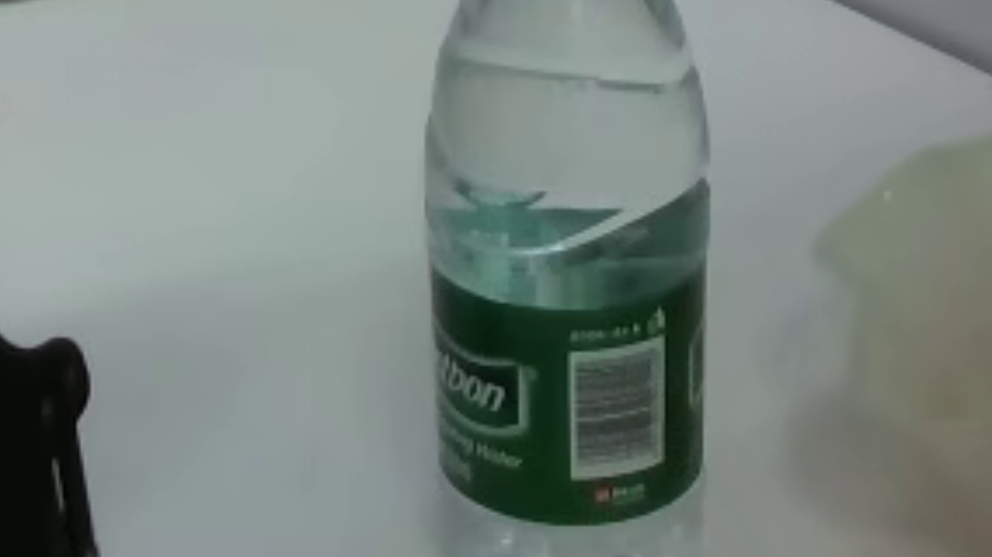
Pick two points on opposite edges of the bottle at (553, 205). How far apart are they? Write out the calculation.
Physical span ≈ 5.7 cm
Edge pixels: (429, 205), (708, 205)
Span in the image = 708 - 429 = 279 px
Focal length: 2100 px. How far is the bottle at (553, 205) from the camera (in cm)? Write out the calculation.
Distance = focal length · physical span / span in the image = 2100 · 5.7 / 279 = 42.9 cm
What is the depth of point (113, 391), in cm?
57.6
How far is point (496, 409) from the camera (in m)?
0.448
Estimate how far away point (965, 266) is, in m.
0.529
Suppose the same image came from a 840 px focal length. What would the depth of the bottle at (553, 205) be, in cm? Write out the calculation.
Distance = focal length · physical span / span in the image = 840 · 5.7 / 279 = 17.2 cm
